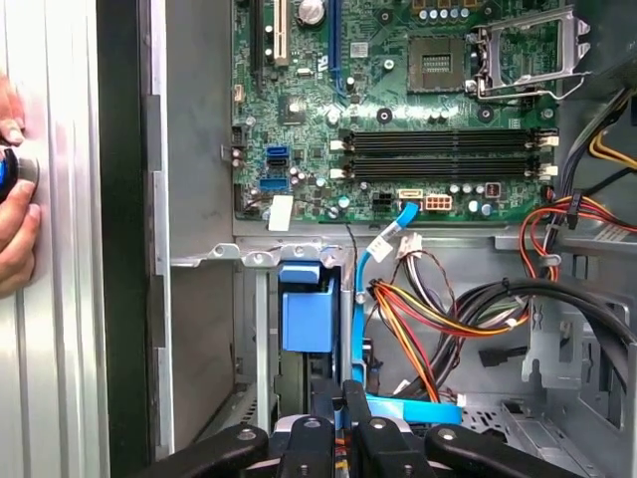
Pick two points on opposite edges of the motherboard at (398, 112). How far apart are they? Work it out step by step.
Physical size ≈ 24.6 cm
Endpoints: (233, 112), (557, 112)
Size in the image = 557 − 233 = 324 px
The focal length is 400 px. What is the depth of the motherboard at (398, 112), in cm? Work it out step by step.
Depth = focal length × physical size ÷ size in the image = 400 × 24.6 ÷ 324 = 30.4 cm
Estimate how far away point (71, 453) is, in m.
0.37
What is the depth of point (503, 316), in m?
0.27
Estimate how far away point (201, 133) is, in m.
0.27
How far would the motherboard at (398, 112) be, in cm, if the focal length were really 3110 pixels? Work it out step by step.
Depth = focal length × physical size ÷ size in the image = 3110 × 24.6 ÷ 324 = 236.1 cm
